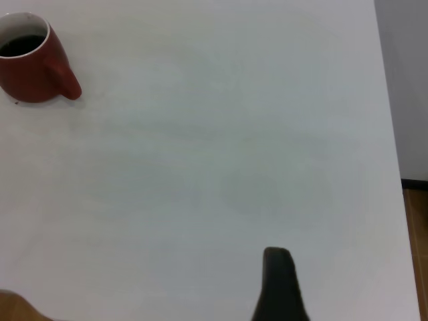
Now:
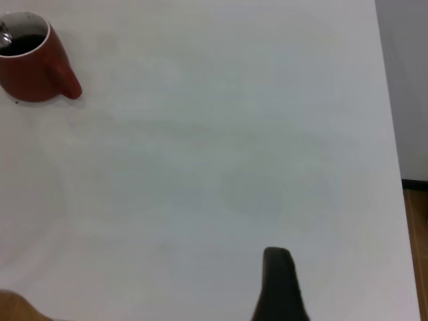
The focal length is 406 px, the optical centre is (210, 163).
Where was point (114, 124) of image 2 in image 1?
[114, 125]
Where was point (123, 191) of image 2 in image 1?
[123, 191]
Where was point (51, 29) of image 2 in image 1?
[51, 30]
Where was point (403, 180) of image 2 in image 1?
[403, 180]
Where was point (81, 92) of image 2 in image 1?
[81, 93]
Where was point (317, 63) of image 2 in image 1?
[316, 64]
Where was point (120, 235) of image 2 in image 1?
[119, 236]
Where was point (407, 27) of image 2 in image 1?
[407, 27]
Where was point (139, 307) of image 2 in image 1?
[139, 308]
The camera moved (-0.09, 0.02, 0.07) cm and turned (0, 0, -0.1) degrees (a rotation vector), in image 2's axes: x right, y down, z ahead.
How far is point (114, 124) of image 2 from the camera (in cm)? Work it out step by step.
Same point in image 1: (114, 125)
Lens distortion: small
With the camera's turn undone = (114, 125) rotated by (0, 0, 0.1) degrees = (114, 125)
Shift in y = 125 − 124 = 1 px, too small to triangulate
Estimated depth ≈ 55.6 cm
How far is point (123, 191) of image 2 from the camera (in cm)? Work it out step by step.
Same point in image 1: (123, 191)
Lens distortion: small
With the camera's turn undone = (123, 191) rotated by (0, 0, 0.1) degrees = (123, 191)
Shift in x = 123 − 123 = 0 px, too small to triangulate
Estimated depth ≈ 51.3 cm
